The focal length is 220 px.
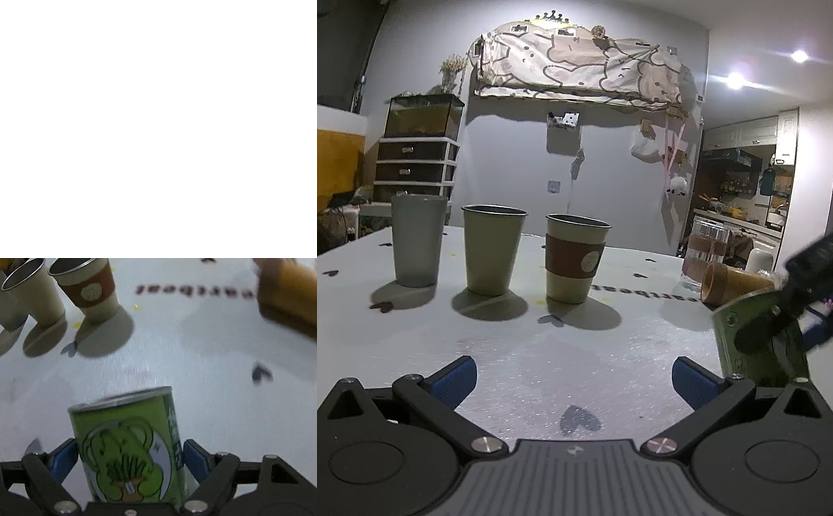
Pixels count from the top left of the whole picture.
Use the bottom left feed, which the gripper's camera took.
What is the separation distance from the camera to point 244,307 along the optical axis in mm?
277

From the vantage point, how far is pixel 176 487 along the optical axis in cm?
11.4

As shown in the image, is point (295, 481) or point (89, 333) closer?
point (295, 481)

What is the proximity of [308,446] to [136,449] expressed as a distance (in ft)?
0.577

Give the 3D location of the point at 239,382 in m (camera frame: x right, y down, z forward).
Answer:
(0.086, -0.004, 0.225)

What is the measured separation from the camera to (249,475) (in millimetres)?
86

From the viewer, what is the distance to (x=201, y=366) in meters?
0.243

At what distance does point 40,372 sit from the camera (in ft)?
0.937

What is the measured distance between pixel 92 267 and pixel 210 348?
0.558ft

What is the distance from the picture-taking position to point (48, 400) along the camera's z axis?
25.9 centimetres

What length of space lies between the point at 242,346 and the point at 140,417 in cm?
18.6

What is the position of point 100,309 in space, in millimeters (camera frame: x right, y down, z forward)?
(-78, -109, 289)

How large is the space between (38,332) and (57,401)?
160 millimetres

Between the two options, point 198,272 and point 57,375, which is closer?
point 57,375

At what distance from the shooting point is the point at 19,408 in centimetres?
26.1

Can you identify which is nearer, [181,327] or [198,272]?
[181,327]

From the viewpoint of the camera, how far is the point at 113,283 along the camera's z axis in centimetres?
28.0
